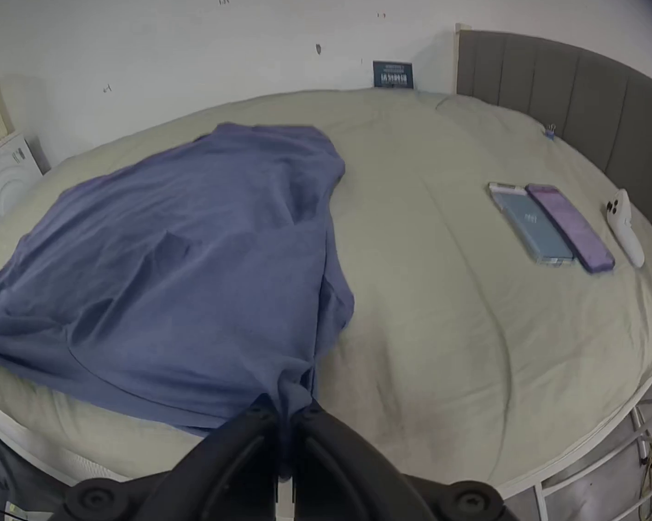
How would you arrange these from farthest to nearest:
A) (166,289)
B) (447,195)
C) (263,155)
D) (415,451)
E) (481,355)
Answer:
(263,155), (447,195), (166,289), (481,355), (415,451)

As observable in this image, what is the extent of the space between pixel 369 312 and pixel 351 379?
0.166 ft

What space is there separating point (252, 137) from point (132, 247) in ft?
0.789

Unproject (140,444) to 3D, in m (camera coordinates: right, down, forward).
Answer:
(-0.123, 0.125, 0.116)

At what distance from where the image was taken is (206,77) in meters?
0.841

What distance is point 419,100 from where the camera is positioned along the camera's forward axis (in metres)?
0.653

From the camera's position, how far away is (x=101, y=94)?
0.754 meters

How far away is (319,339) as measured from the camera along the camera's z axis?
0.162 metres

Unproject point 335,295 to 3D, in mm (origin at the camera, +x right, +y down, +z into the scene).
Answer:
(7, 25, 185)

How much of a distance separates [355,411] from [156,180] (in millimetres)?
382

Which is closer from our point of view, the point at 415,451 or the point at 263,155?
the point at 415,451

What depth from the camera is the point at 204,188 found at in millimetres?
285

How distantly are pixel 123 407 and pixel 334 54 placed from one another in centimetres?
121.3

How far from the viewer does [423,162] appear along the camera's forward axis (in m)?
0.345

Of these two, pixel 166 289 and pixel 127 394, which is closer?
pixel 127 394

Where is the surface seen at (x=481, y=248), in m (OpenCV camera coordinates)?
(0.150, -0.014, 0.227)

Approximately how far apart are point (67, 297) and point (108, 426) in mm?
150

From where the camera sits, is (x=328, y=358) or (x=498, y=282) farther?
(x=498, y=282)

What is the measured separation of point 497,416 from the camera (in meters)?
0.127

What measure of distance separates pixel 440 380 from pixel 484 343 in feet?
0.154

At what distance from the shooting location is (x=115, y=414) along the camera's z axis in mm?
127

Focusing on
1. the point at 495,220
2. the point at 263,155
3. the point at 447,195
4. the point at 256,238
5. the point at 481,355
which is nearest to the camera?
the point at 481,355

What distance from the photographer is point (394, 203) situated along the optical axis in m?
0.276
